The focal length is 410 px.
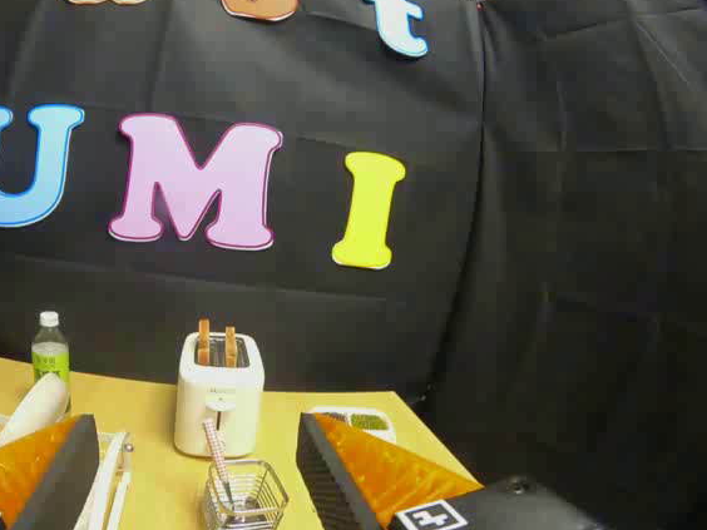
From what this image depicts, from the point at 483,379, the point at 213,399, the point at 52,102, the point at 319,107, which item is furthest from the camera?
the point at 483,379

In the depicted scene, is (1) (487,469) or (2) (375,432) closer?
(2) (375,432)

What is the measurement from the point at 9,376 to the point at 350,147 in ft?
3.129

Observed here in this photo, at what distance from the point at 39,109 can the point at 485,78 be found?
1.226 m

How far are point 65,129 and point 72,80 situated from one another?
0.138m

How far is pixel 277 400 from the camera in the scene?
79.8 cm

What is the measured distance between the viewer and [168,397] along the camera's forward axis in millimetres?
701

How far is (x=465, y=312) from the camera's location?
111.0 centimetres

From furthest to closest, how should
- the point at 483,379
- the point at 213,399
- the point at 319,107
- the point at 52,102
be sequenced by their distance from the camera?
1. the point at 483,379
2. the point at 319,107
3. the point at 52,102
4. the point at 213,399

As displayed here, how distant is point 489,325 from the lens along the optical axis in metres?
1.041

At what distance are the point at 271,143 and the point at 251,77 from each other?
0.618 feet

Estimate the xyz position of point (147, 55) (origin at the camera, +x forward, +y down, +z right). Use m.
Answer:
(0.715, -0.544, -0.412)

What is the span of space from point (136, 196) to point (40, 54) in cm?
47.0

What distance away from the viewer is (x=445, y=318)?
3.688 ft

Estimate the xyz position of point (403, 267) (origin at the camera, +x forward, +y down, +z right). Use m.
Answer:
(1.038, 0.007, 0.127)

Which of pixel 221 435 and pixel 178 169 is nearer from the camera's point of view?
pixel 221 435

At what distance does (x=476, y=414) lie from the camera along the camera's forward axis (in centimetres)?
100.5

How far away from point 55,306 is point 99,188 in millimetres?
317

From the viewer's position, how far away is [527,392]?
0.905 meters

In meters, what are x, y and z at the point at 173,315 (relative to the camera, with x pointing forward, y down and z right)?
(0.815, 0.127, -0.381)

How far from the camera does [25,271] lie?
26.31 inches

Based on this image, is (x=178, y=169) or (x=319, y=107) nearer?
(x=178, y=169)

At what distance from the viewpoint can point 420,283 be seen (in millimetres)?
1069
